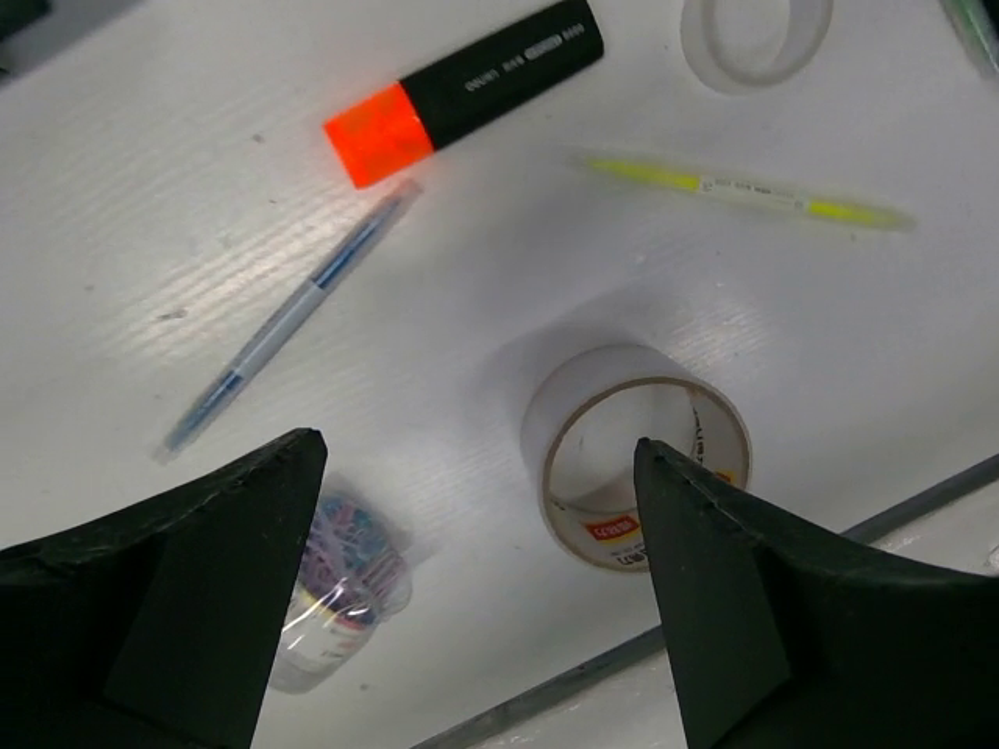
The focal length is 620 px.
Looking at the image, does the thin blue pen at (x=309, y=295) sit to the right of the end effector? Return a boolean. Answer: false
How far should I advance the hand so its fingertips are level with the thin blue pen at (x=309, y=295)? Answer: about 96 mm
